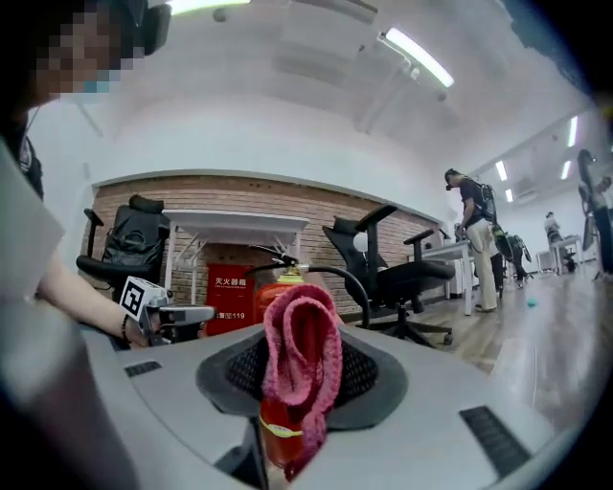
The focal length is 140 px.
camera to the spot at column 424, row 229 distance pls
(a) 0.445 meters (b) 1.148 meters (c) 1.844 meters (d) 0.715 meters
(c)
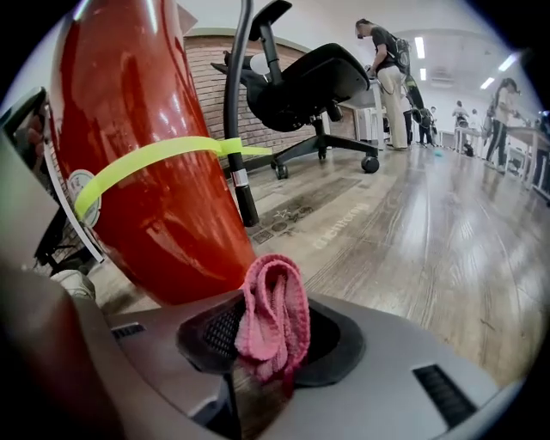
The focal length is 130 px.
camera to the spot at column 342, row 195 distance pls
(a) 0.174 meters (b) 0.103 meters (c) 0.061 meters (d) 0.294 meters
(d)
